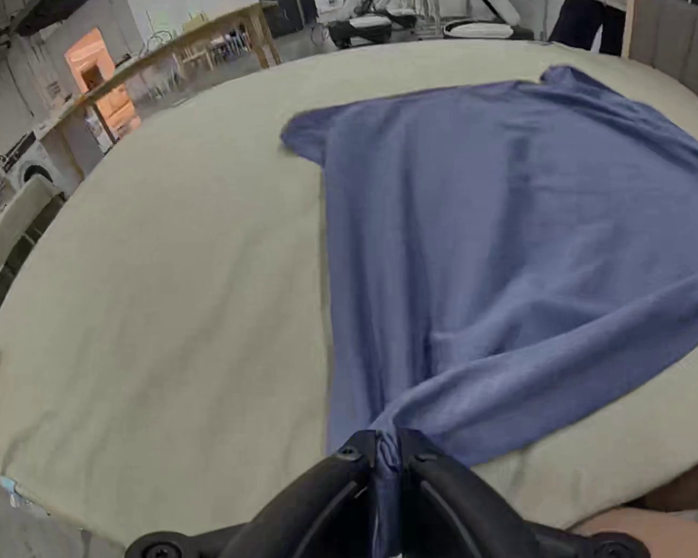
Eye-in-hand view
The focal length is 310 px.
Out of pixel 257,220 and pixel 609,403, closest to the camera is pixel 609,403.
In camera coordinates, pixel 119,229 has a depth of 14.5 inches.
Pixel 448,152 and pixel 609,403 are 10.2 inches apart.
